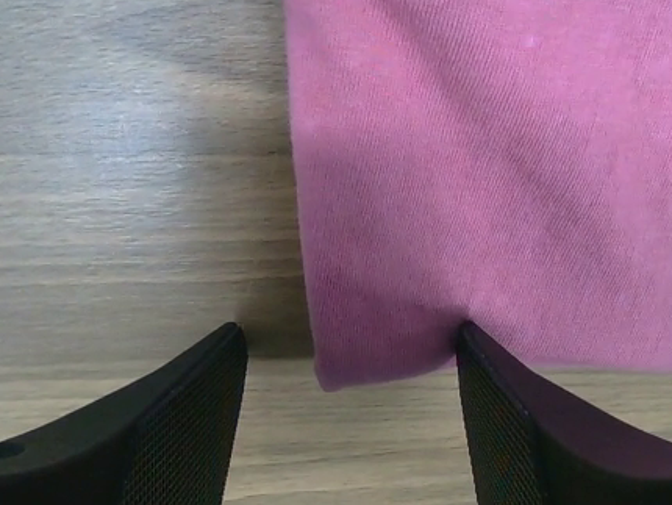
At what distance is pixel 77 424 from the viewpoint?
8.9cm

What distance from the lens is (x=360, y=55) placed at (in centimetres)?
11.6

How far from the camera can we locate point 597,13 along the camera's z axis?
0.367 ft

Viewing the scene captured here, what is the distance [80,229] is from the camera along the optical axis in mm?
139

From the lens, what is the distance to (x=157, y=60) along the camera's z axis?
0.121 meters

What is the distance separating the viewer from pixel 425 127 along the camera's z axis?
4.80 inches

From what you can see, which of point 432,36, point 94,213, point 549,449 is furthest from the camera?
point 94,213

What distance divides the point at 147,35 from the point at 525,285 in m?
0.095

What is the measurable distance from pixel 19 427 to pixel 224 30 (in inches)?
4.77

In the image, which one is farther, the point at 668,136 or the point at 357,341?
the point at 357,341

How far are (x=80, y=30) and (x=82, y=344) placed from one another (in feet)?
0.248

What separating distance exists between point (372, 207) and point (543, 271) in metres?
0.042

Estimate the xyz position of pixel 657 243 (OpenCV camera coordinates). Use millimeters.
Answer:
(72, -2, 132)

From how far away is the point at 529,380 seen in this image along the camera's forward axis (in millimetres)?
102

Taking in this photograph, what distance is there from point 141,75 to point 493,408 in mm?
92

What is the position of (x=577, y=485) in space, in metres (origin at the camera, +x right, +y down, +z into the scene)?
(0.025, 0.024, 0.060)

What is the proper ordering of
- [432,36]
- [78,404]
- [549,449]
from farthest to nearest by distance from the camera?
[78,404]
[432,36]
[549,449]

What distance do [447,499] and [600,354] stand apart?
0.071 metres

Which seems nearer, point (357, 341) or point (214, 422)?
point (214, 422)

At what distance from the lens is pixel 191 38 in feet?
0.392

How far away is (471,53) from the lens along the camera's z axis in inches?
4.49

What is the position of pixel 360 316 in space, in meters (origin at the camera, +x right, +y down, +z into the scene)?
(0.006, 0.015, 0.143)

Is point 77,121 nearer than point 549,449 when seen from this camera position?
No
